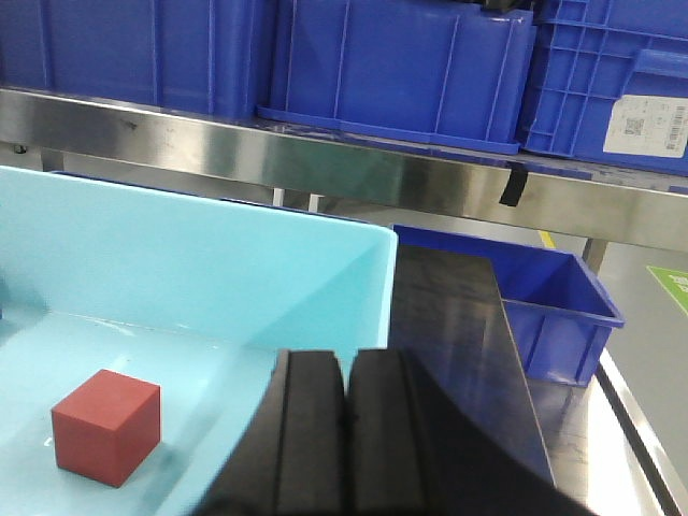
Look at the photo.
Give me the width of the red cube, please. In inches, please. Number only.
2.2
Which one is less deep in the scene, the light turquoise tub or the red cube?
red cube
